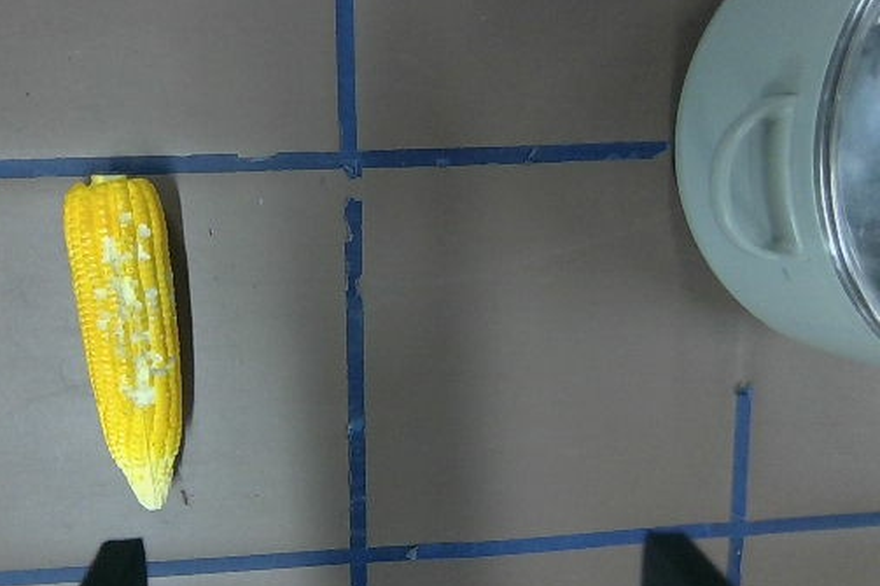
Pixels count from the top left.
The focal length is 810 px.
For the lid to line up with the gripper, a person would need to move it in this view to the left.
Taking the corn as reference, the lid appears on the right side in the photo.
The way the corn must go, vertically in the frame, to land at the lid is up.
